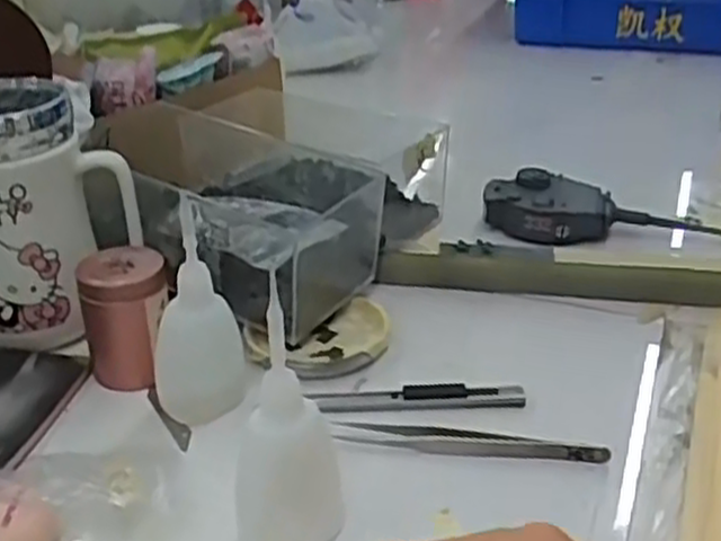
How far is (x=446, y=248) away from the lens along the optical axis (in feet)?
1.802

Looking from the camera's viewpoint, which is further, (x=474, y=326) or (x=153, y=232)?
(x=474, y=326)

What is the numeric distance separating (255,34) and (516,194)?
10.41 inches

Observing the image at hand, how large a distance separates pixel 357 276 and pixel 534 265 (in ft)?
0.355

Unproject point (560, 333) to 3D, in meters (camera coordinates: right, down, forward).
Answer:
(0.121, 0.038, 0.537)

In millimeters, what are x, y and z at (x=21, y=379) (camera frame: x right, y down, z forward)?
(-178, 57, 459)

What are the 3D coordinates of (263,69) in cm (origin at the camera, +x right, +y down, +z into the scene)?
(-7.9, -16.3, 71.2)

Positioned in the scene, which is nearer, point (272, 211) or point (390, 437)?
point (390, 437)

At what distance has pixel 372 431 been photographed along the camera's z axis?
1.397ft

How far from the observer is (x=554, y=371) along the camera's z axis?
0.548 meters

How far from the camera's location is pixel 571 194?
609mm

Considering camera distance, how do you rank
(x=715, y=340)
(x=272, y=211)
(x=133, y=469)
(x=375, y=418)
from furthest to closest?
1. (x=272, y=211)
2. (x=715, y=340)
3. (x=375, y=418)
4. (x=133, y=469)

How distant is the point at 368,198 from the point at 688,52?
659mm

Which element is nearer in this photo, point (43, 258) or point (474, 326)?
point (43, 258)

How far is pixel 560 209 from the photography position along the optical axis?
1.958 ft

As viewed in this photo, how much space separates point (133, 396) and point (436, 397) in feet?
0.525

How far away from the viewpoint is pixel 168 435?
16.86 inches

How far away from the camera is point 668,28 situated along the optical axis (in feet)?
3.409

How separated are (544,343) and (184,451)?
0.775 ft

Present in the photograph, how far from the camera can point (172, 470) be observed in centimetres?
40.6

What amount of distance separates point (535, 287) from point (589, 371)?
60 mm

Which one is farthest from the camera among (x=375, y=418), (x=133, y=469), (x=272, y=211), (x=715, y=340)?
(x=272, y=211)

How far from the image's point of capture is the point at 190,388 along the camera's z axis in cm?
43.2
